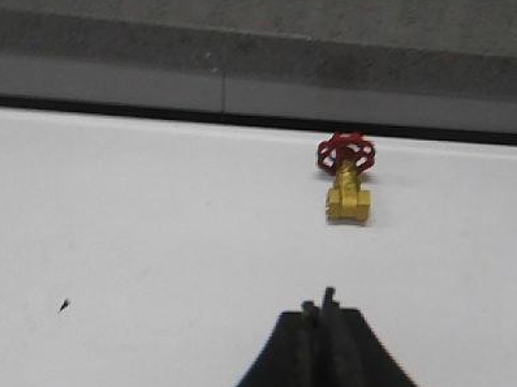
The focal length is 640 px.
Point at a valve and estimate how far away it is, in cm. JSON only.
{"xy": [345, 155], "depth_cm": 54.9}
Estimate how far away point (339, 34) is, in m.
0.568
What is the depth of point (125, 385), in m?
0.390
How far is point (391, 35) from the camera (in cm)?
57.6
